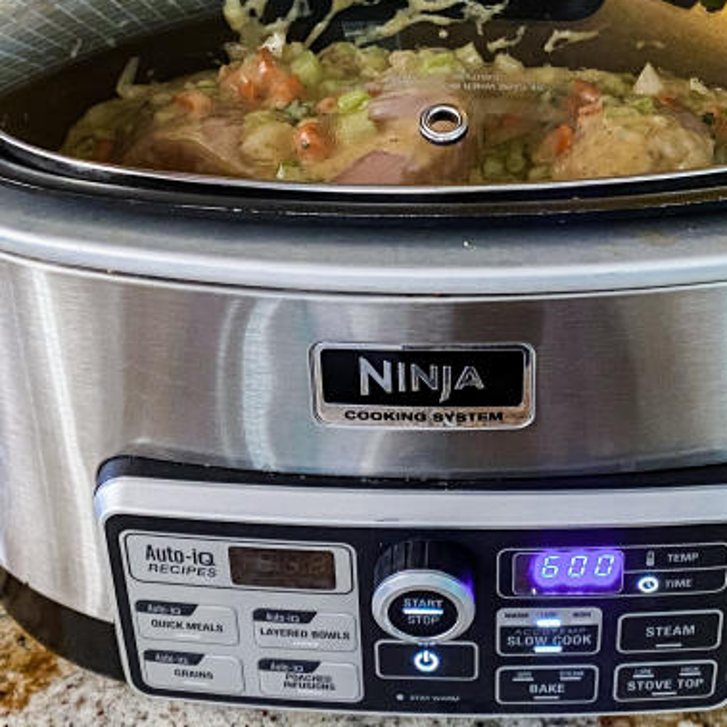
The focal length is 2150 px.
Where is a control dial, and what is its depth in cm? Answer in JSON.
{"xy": [422, 591], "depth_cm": 70.5}
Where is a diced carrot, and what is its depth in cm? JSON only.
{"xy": [261, 81], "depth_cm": 78.2}
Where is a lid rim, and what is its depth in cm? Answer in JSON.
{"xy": [449, 190], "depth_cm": 67.0}
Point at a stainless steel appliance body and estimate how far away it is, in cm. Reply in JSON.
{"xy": [587, 300], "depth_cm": 65.9}
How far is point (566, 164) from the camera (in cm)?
73.1
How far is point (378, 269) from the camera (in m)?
0.65
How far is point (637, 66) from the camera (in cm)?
79.3
